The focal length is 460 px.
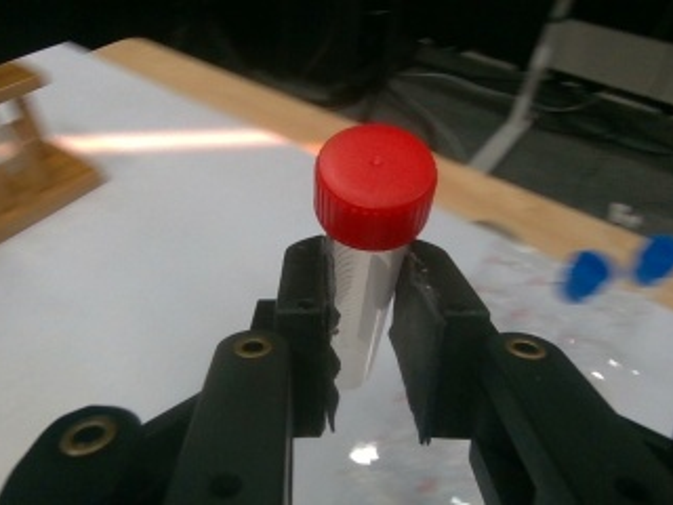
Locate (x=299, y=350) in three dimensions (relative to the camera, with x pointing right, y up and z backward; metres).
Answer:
(-0.006, -0.016, -0.074)

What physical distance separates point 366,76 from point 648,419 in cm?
159.0

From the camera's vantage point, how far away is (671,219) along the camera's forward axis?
55.08 inches

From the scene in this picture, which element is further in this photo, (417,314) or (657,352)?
(657,352)

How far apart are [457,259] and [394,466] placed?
160mm

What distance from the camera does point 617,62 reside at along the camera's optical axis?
4.620 ft

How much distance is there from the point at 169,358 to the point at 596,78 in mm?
1633

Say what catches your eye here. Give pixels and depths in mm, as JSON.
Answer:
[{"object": "red cap", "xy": [375, 188], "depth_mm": 62}]

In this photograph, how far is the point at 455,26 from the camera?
2024 millimetres

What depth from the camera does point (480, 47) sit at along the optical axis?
2037mm

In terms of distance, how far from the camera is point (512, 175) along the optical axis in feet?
4.91

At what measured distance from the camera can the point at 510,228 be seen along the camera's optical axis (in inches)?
15.79

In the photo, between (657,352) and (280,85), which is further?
(280,85)

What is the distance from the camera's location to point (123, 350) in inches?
10.61

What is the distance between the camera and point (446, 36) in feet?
6.79

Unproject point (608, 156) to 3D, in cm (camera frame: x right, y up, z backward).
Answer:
(93.9, 33.1, -161.1)

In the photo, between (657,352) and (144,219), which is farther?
(144,219)
